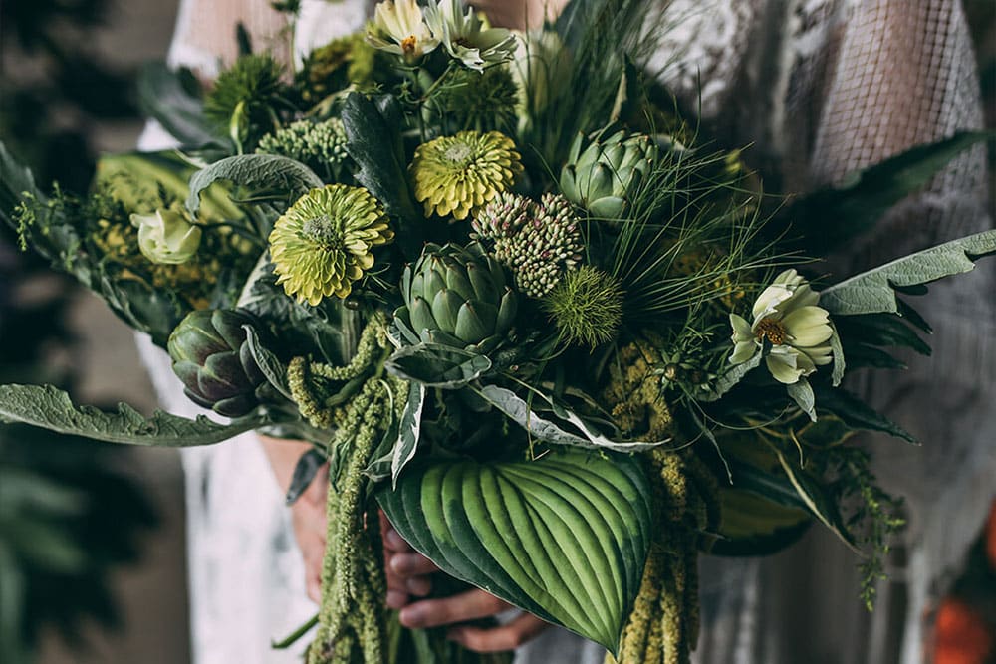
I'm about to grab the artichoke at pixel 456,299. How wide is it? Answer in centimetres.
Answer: about 6.2 cm
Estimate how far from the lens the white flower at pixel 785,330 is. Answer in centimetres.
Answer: about 66.4 cm
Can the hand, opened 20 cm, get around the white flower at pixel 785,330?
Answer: yes
